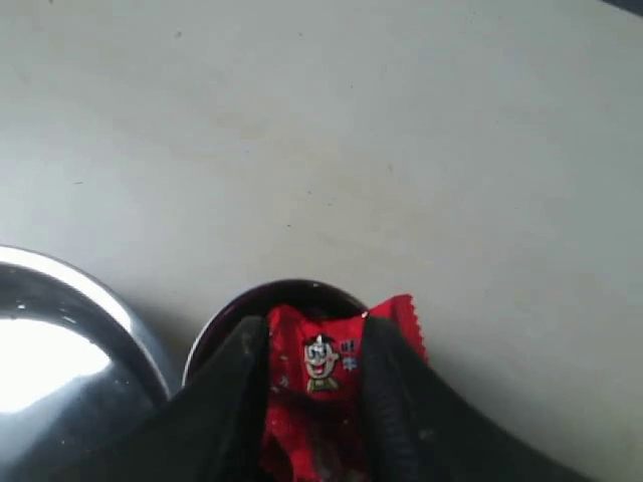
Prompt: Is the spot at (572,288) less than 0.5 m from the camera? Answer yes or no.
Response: yes

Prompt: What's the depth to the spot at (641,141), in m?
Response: Maybe 0.246 m.

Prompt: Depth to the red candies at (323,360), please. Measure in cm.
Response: The depth is 12.9 cm.

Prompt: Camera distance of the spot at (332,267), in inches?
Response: That's 9.3 in.

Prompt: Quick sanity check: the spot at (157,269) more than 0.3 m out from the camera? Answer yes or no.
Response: no

